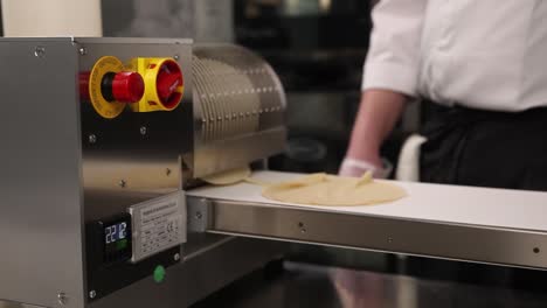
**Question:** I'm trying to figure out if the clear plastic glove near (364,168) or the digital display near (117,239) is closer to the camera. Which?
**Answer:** The digital display

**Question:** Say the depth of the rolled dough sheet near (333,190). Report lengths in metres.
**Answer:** 1.568m

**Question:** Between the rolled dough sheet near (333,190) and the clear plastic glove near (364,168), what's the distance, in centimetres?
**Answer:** 54.4cm

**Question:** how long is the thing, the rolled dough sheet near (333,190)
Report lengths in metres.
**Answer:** 0.210m

